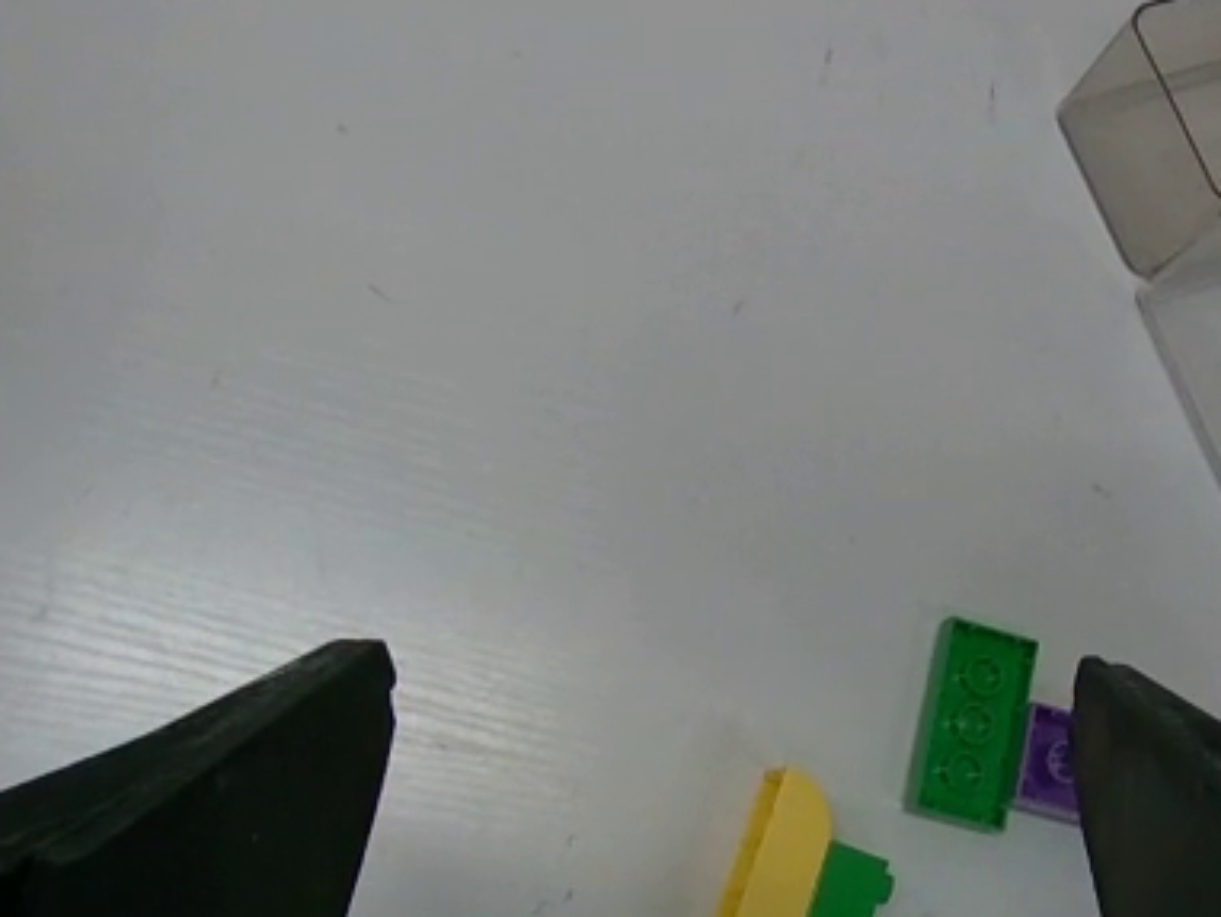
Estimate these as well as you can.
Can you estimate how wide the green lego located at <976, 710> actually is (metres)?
Approx. 0.034 metres.

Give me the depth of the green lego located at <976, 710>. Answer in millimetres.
Approx. 409 millimetres.

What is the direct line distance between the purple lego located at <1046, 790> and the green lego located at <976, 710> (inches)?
Approx. 1.3 inches.

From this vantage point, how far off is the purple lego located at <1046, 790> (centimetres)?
Approx. 40.1 centimetres.

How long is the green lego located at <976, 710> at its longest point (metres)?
Approx. 0.064 metres.

